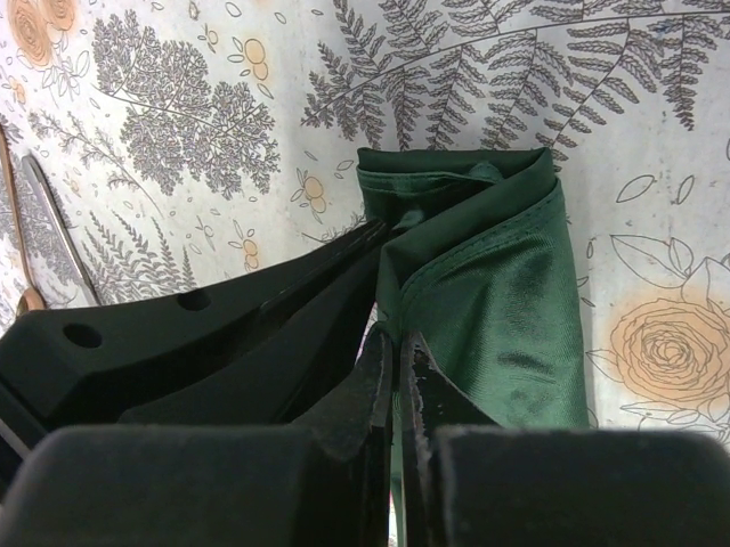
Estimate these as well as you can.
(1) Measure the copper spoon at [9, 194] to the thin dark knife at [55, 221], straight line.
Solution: 64mm
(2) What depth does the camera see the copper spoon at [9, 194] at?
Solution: 400mm
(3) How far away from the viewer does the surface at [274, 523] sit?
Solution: 30mm
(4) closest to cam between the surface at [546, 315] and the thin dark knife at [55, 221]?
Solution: the surface at [546, 315]
